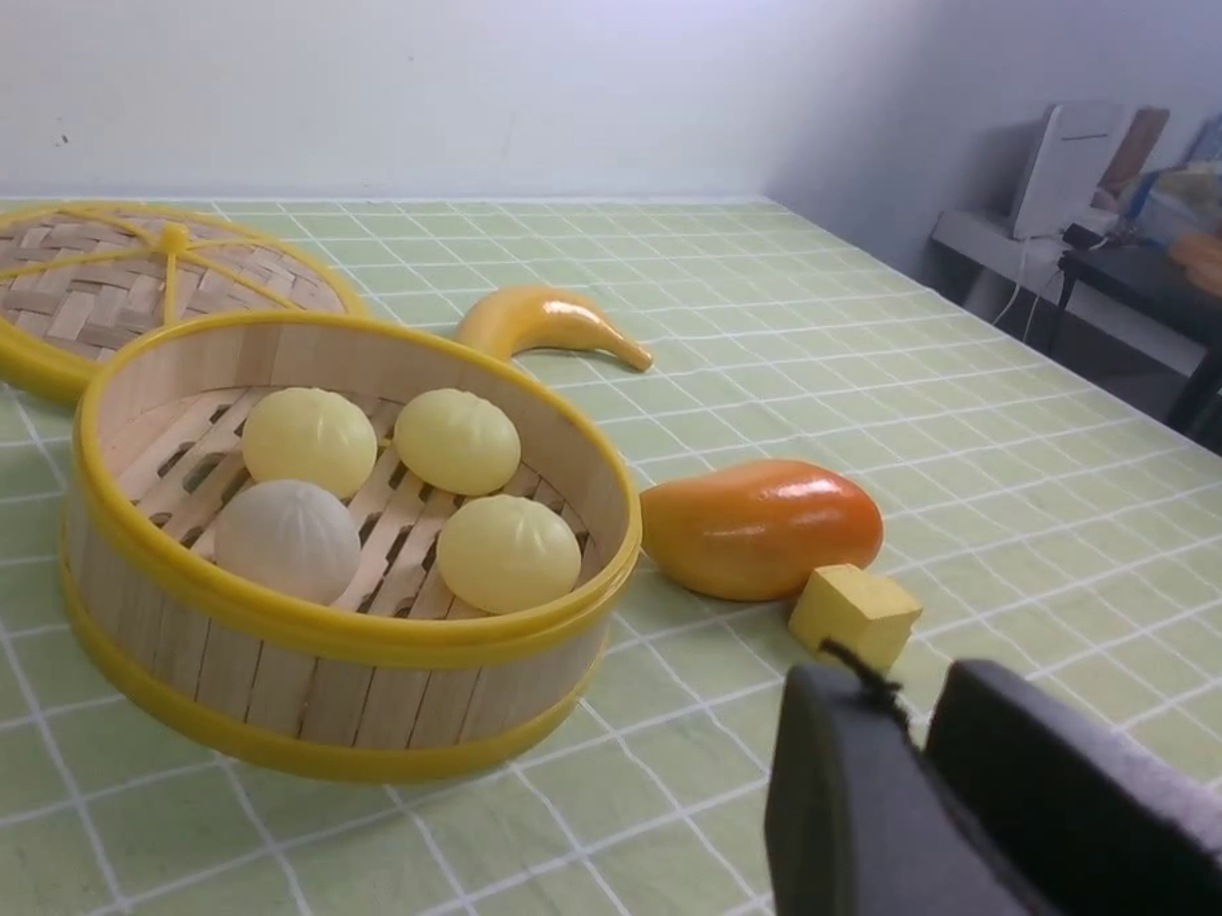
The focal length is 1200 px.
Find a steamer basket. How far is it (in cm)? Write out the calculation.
Pixel: (391, 687)
Edges: (65, 515), (624, 580)
Apparent size = √((624 − 65)² + (580 − 515)²) = 563 px
Physical size ≈ 19.7 cm
Depth = focal length × physical size / apparent size = 1200 × 19.7 / 563 = 42.0 cm
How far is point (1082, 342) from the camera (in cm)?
130.9
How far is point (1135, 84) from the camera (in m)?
1.434
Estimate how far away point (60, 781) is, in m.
0.374
